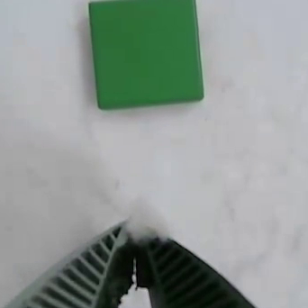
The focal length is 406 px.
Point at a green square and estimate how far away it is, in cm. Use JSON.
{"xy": [145, 51], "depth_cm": 13.2}
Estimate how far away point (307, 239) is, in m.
0.141
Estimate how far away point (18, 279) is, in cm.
14.5
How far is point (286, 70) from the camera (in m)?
0.141
